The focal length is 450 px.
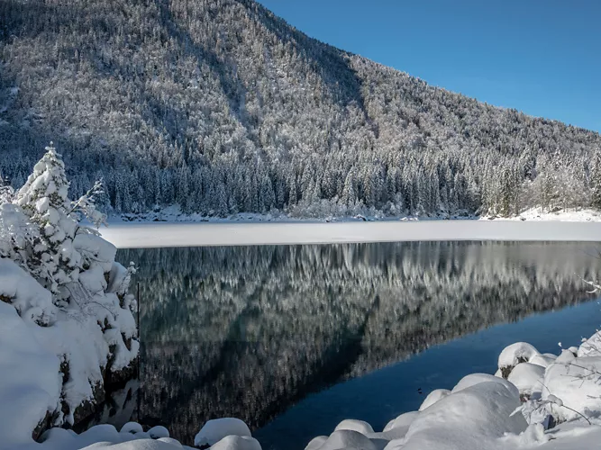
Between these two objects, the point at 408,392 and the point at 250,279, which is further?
the point at 250,279

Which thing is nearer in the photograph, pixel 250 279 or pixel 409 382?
pixel 409 382

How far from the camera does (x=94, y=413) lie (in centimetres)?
947

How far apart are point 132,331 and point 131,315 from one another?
1.46ft

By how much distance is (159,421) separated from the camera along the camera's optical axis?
937cm

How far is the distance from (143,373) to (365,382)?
584cm

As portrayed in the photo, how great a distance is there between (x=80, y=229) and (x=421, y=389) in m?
9.82

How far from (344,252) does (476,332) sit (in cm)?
2107

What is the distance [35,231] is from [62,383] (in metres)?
3.56

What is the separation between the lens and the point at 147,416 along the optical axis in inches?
378

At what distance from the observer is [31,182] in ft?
35.5

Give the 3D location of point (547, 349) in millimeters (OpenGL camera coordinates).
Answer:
(7157, -3629, -13295)

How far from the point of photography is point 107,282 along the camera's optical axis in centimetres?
1239

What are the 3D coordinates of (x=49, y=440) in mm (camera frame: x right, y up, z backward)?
(-3758, -3227, -6512)

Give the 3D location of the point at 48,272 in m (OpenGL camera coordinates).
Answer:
(-5.88, -1.10, -10.15)

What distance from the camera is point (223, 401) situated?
10.3 m

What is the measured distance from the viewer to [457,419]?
15.1 feet

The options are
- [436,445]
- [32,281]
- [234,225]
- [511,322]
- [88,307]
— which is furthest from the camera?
[234,225]

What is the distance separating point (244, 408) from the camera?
392 inches

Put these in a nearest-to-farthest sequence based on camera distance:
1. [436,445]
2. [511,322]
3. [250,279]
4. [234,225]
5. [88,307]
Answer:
[436,445]
[88,307]
[511,322]
[250,279]
[234,225]

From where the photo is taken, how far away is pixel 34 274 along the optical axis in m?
10.2

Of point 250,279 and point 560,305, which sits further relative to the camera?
point 250,279

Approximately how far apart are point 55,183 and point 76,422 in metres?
5.63
